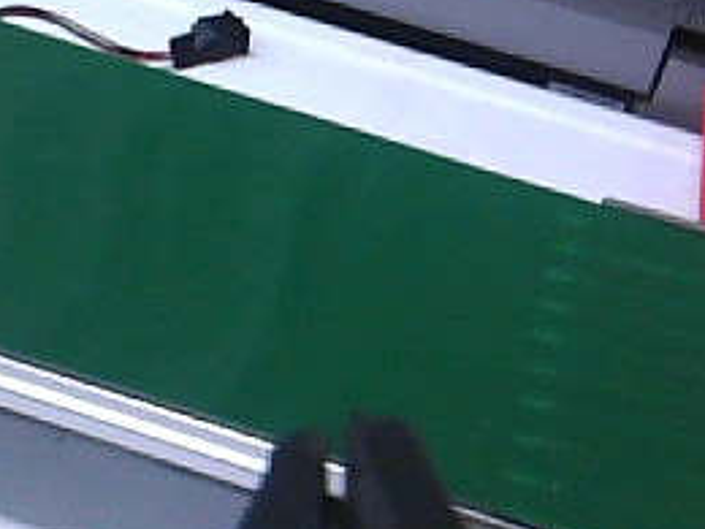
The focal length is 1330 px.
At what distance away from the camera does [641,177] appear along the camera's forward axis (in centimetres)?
61.2

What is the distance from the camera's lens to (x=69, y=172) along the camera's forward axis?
1.434ft

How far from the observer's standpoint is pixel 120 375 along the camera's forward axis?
37.8 centimetres

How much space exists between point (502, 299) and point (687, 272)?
0.231ft

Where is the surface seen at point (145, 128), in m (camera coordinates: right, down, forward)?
(-0.072, -0.047, 0.461)

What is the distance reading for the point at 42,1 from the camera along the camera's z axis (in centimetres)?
63.3

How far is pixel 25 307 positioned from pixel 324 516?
0.31 m

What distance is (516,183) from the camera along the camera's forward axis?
47.4 centimetres

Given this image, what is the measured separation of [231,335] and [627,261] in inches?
5.61

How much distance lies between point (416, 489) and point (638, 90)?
1.899ft

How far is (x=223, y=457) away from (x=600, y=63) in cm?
34.8

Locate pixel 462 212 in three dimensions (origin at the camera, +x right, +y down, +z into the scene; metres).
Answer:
(0.038, -0.018, 0.458)

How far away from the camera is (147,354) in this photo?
0.39m

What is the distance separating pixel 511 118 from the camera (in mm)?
629

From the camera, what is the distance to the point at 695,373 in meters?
0.42

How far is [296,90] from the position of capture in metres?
0.61

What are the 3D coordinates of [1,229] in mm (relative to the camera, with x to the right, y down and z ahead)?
(-108, -11, 411)

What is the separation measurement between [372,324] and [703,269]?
4.86 inches
